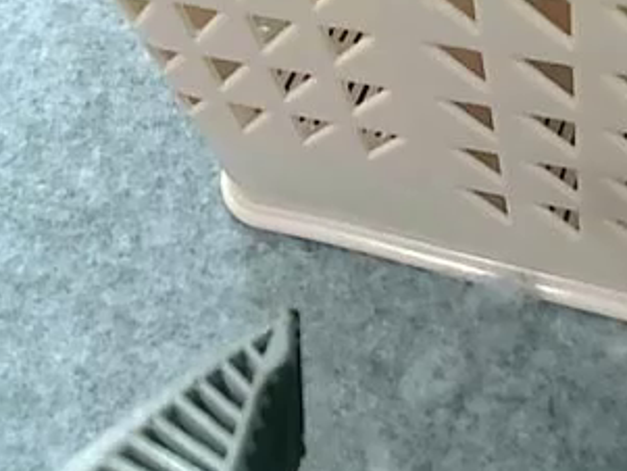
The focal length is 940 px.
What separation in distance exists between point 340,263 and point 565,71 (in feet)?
0.324

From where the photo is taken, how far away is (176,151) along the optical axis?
0.275 metres

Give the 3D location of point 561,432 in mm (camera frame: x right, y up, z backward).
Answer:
(54, -43, -203)

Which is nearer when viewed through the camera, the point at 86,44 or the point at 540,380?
the point at 540,380

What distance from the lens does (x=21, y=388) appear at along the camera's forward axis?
0.811ft

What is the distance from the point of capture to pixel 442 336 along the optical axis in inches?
8.76

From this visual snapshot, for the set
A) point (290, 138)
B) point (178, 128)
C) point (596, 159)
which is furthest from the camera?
point (178, 128)

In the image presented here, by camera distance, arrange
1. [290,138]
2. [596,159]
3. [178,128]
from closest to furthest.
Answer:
[596,159] → [290,138] → [178,128]

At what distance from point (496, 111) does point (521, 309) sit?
6.7cm

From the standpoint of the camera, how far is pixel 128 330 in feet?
0.812

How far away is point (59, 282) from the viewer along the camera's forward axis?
262 mm

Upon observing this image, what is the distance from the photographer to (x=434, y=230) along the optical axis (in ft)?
0.723

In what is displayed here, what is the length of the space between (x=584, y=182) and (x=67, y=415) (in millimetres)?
139

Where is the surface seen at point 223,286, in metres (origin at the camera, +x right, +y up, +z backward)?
(-0.023, -0.013, -0.247)

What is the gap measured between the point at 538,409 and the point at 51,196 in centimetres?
15.2

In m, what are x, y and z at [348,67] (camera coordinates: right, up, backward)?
(0.007, 0.032, -0.175)

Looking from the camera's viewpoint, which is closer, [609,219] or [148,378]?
[609,219]

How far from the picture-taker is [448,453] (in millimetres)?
208

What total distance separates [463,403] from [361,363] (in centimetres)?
2.6

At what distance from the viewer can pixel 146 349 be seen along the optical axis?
0.243m

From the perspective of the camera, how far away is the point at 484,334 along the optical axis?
0.720 ft

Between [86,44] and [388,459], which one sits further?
[86,44]
